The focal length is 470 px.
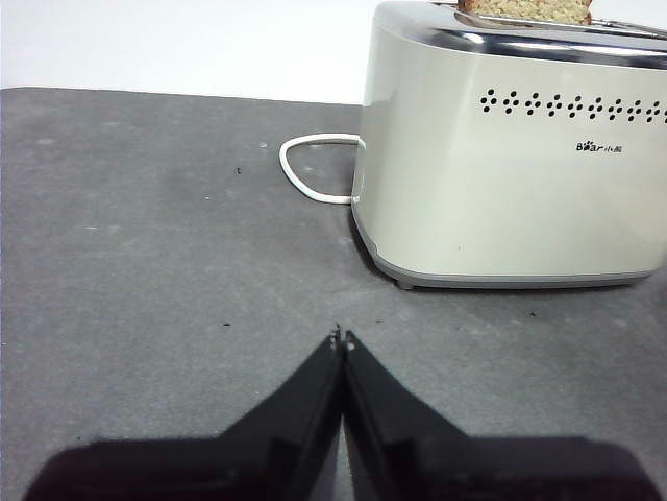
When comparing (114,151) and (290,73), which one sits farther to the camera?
(290,73)

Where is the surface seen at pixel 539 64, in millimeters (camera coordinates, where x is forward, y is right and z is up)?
(261, 108, 102)

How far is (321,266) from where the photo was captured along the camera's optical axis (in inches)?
14.85

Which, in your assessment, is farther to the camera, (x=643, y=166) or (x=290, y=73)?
(x=290, y=73)

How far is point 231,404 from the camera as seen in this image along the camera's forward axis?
25.9cm

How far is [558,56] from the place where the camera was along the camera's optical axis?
260mm

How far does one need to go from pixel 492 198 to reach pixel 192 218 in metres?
0.257

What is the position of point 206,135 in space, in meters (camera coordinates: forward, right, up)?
(0.596, -0.169, 0.146)

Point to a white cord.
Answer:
[298, 183]

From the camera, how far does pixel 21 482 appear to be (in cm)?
21.4

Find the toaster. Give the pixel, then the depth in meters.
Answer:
[521,177], 0.300 meters

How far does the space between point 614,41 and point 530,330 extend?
0.614 ft

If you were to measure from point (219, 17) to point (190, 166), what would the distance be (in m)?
0.305

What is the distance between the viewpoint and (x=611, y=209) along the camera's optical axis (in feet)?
1.060

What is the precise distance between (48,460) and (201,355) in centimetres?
9.1

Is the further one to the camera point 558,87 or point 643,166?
point 643,166

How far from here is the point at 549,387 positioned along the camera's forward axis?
29.0cm

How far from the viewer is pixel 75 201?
427 mm

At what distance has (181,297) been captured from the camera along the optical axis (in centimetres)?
33.0
